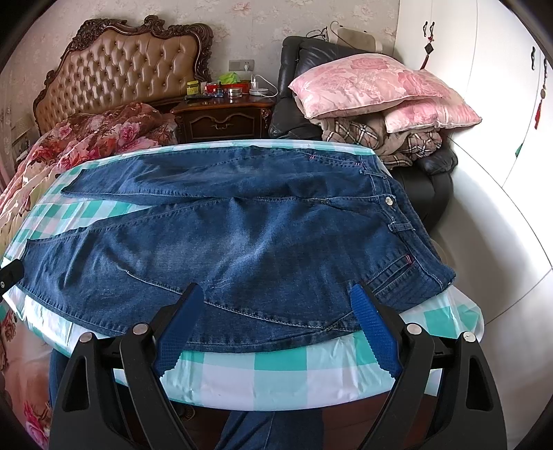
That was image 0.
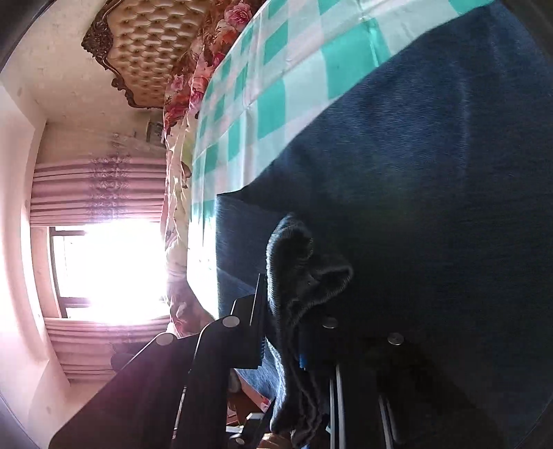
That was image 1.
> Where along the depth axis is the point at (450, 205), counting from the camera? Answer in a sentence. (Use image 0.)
From the lens, the point at (450, 205) is about 0.818 metres away.
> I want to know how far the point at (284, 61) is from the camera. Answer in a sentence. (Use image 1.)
The range from the camera to the point at (284, 61) is 0.176 metres.
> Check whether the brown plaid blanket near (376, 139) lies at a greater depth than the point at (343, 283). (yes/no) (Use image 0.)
yes
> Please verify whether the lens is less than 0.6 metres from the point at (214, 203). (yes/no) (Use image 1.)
yes
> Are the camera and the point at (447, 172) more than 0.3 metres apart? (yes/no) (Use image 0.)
yes
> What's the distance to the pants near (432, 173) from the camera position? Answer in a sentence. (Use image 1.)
The pants near (432, 173) appear at a camera distance of 0.071 metres.
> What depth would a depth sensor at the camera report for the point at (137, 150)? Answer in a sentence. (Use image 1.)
The camera sees the point at (137, 150) at a depth of 2.062 metres.
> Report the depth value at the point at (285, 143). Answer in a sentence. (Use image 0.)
The distance from the camera to the point at (285, 143) comes out to 0.550 metres.
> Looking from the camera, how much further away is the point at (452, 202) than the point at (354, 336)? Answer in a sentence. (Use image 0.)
The point at (452, 202) sits deeper in the scene than the point at (354, 336), by 0.578 metres.
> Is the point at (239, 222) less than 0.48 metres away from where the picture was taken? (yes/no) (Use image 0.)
yes
